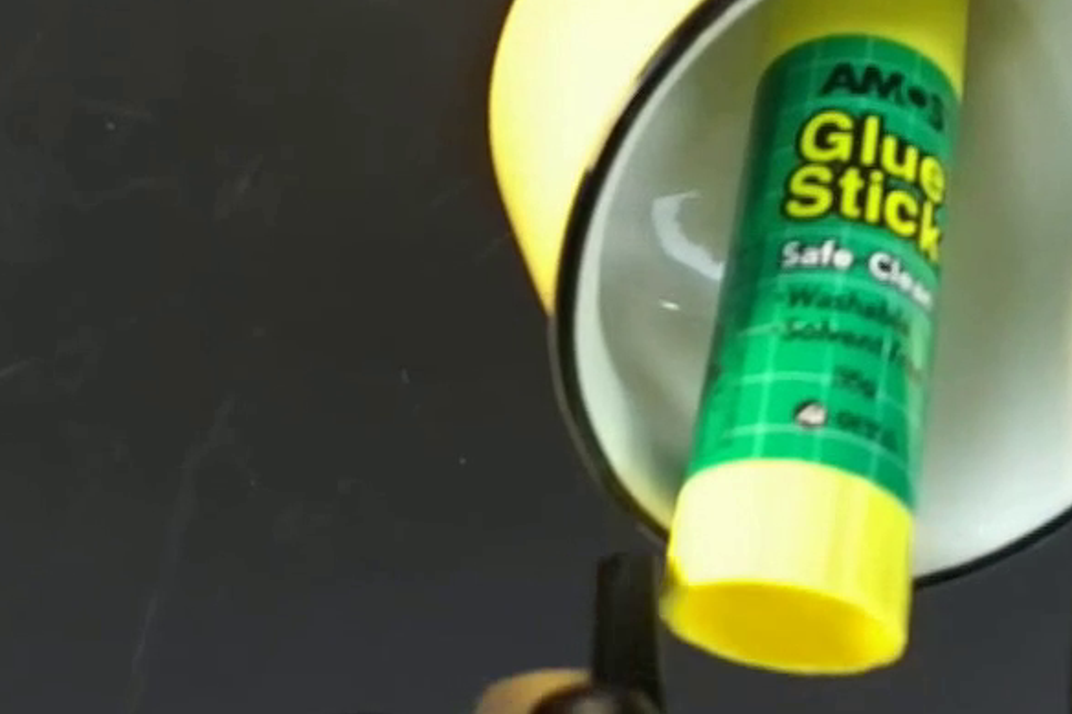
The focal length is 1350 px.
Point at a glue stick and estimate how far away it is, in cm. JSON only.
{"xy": [797, 494], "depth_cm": 15.1}
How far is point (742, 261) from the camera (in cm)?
17.0
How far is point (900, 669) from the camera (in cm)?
31.9
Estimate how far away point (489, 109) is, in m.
0.23
